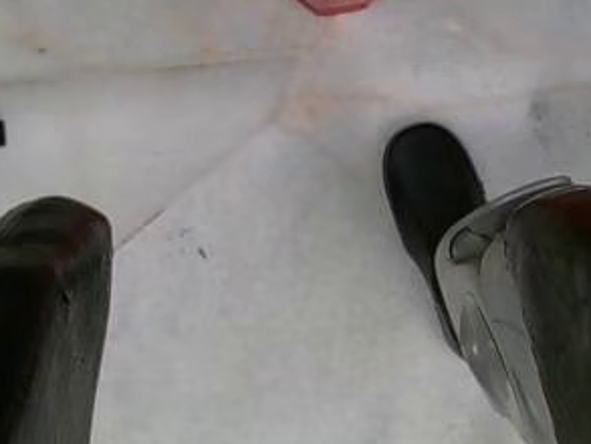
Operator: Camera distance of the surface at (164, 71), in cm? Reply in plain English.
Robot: I'd estimate 64.8 cm.
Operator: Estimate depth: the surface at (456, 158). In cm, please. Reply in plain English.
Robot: Somewhere near 63.7 cm.
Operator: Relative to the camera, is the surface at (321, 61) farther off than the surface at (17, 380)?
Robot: Yes
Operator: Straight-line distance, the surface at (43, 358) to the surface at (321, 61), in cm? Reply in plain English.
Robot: ~59.2 cm
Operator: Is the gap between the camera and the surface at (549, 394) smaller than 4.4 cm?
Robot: No
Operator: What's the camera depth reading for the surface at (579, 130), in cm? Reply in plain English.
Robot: It's 65.0 cm away.
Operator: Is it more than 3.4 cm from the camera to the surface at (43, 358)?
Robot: Yes
